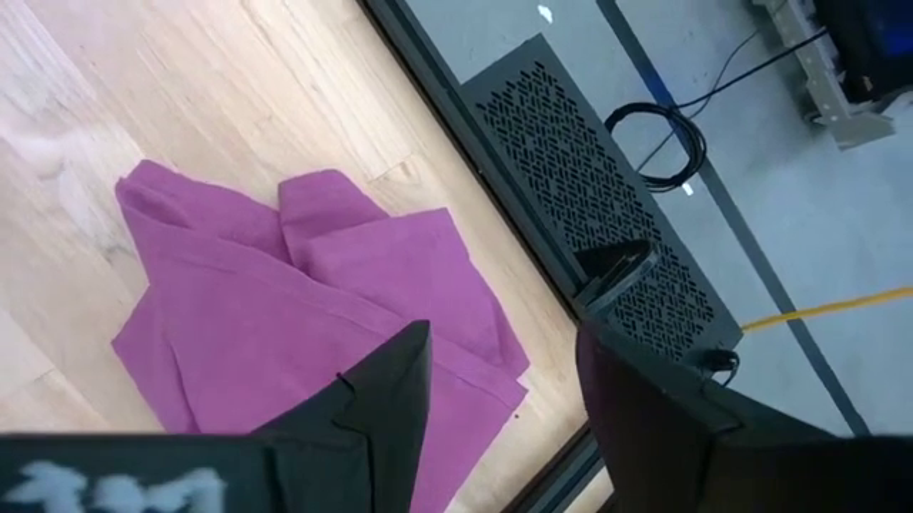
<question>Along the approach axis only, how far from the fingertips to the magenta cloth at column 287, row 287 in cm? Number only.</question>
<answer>11.9</answer>
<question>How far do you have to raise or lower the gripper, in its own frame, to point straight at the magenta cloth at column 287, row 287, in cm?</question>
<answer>3.9 down</answer>
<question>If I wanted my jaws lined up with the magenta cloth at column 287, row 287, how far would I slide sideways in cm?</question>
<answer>9.8 to the left</answer>
